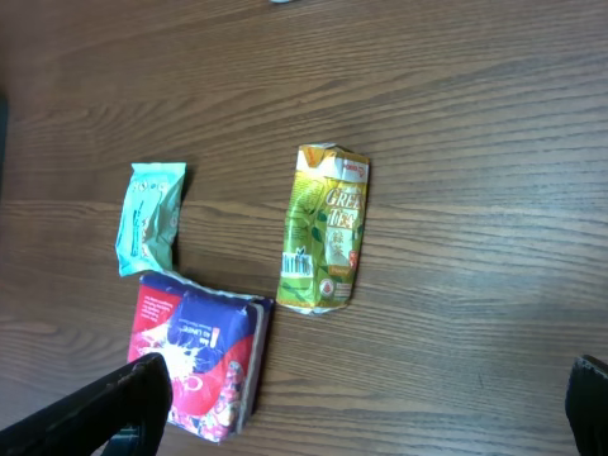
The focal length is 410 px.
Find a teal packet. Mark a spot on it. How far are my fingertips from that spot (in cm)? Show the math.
Where the fingertips would meet: pixel (365, 376), depth ≈ 9.5 cm
Teal packet: pixel (148, 222), depth ≈ 42.7 cm
Forward = object depth − fingertip depth = 42.7 − 9.5 = 33.2 cm
Right of the fingertips ≈ -22.6 cm
Down from the fingertips ≈ -3.9 cm
Distance = √(forward² + right² + down²) = √(33.2² + (-22.6)² + (-3.9)²) = 40.4 cm
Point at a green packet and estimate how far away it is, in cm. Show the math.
Position in the image: (328, 194)
Opposite edges: (314, 311), (333, 144)
Span in the image = √((333 − 314)² + (311 − 144)²) = 168 px
Physical span ≈ 13.3 cm
Distance = focal length × physical span ÷ span in the image = 410 × 13.3 ÷ 168 = 32.5 cm
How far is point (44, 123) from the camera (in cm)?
57.0
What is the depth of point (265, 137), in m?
0.421
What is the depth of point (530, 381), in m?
0.307
